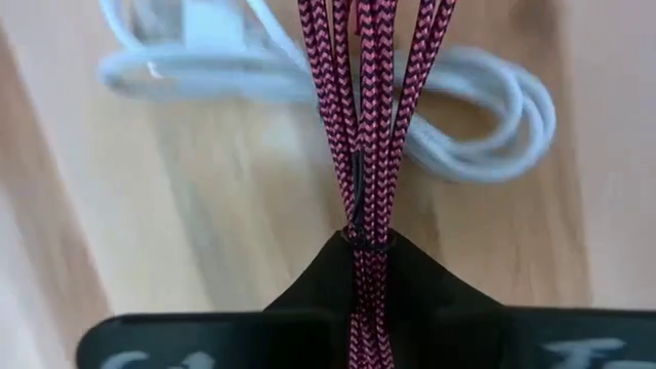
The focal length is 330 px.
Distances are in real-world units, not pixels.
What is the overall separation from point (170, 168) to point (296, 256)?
56 mm

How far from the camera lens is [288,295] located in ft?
0.212

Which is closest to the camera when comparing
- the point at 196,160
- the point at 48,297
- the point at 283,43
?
the point at 283,43

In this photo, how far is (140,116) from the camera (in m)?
0.117

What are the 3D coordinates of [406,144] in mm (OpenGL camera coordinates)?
(23, 13, -101)

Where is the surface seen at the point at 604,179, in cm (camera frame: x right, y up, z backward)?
(8.5, 0.2, -10.2)

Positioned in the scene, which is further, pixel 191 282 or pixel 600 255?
pixel 191 282

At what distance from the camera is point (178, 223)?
12.3 centimetres

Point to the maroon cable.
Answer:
[371, 122]

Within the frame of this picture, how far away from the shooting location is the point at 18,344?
14.5 centimetres

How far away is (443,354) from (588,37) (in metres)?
0.100

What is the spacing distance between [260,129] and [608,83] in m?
0.107

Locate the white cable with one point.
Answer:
(282, 86)

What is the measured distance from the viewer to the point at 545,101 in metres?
0.095

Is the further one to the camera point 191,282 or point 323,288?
point 191,282

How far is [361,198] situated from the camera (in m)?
0.089

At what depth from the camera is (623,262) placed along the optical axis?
106 mm

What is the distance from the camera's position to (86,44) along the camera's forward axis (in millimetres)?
114

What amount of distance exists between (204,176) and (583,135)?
0.124 meters
